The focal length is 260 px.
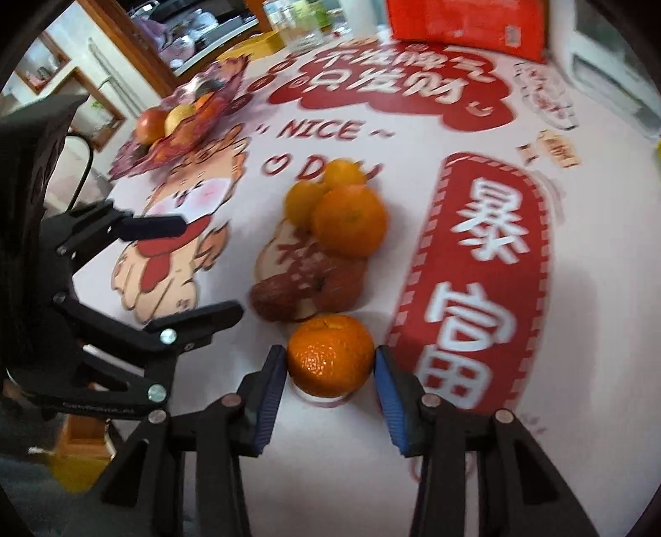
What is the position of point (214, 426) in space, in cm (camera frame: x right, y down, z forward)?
(-3.6, 4.8, 6.1)

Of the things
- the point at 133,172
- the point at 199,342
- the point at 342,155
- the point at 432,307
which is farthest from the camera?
the point at 133,172

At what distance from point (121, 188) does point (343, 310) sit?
531mm

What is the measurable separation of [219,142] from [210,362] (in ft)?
0.903

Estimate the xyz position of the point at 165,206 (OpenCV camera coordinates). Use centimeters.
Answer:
(-20.9, -8.3, 27.0)

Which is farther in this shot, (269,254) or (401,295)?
(269,254)

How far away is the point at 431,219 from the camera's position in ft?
0.538

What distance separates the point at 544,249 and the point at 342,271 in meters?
0.143

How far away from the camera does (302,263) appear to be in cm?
17.8

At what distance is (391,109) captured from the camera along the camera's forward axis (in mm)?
223

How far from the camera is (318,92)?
0.904ft

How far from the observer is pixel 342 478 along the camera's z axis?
0.114 m

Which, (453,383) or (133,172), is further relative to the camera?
(133,172)

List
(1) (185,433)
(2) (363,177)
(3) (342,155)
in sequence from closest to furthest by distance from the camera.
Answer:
(1) (185,433) → (2) (363,177) → (3) (342,155)

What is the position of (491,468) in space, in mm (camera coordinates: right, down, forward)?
(48, 58, 46)

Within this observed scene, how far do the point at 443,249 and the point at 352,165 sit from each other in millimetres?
84

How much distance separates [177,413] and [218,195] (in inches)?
8.29

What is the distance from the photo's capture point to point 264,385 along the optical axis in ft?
0.283

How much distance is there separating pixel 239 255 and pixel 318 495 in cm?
18.6

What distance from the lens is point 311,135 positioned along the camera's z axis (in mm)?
235

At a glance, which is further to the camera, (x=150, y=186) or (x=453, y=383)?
(x=150, y=186)

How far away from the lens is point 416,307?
0.145m

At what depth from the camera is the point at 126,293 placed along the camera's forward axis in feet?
0.771
